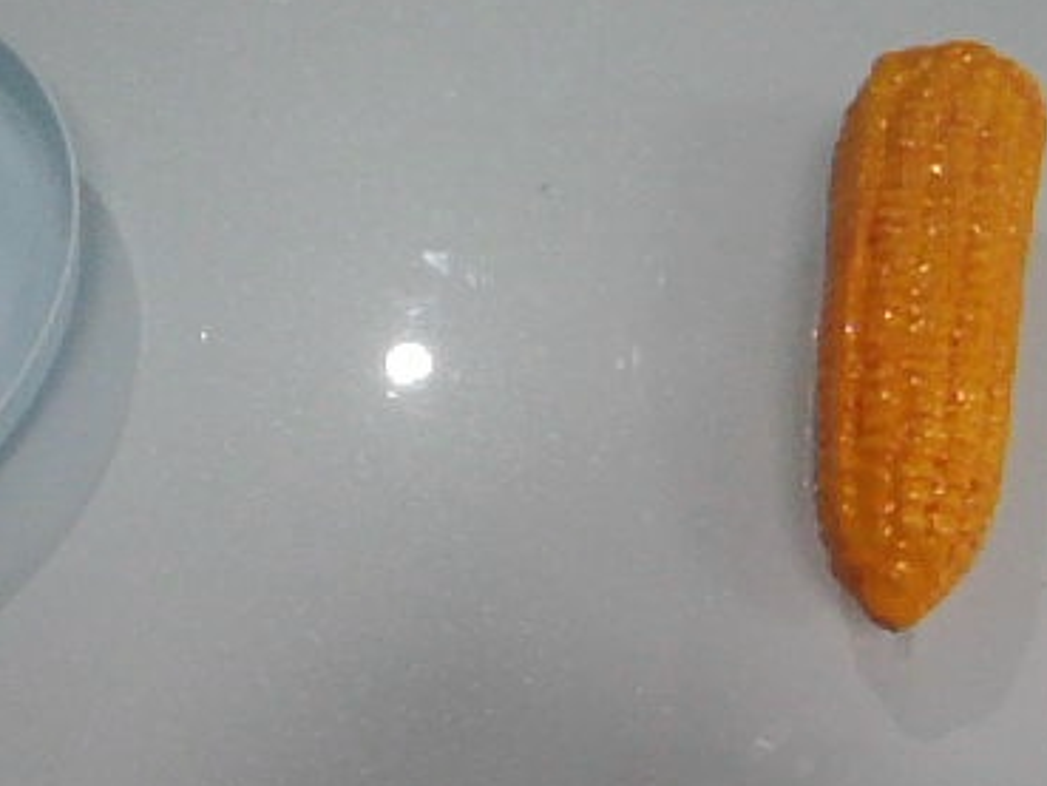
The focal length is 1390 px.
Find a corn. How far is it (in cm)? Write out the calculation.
Pixel: (937, 160)
Opposite edges: (879, 621), (952, 44)
Size in pixels = sqrt((952 - 879)**2 + (621 - 44)**2) = 582 px
Real size ~ 13.0 cm
Distance = focal length * real size / size in pixels = 1390 * 13.0 / 582 = 31.0 cm
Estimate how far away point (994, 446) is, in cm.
28.5
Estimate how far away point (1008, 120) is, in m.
0.303
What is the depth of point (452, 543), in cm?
31.8
